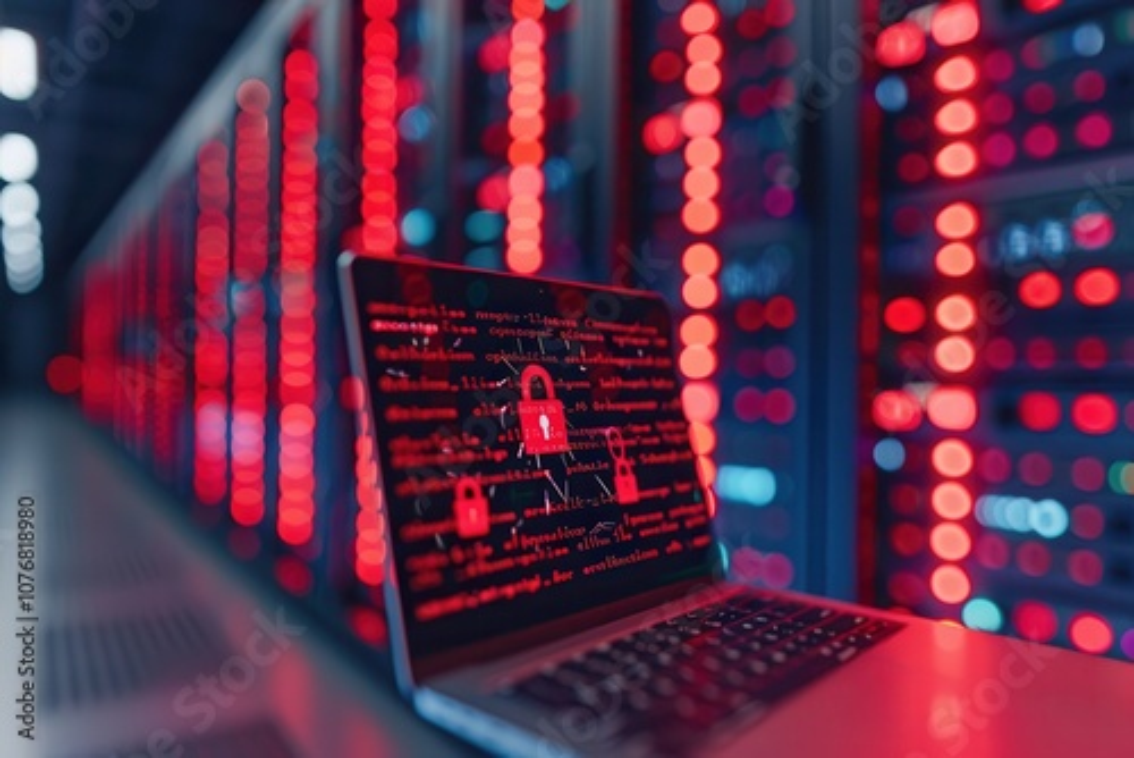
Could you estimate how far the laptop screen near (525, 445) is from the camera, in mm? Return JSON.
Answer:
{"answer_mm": 595}
